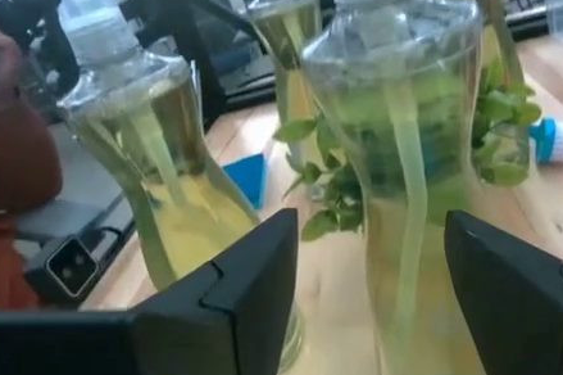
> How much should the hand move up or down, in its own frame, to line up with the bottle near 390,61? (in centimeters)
3.8 up
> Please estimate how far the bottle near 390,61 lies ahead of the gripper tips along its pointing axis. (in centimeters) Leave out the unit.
2.9
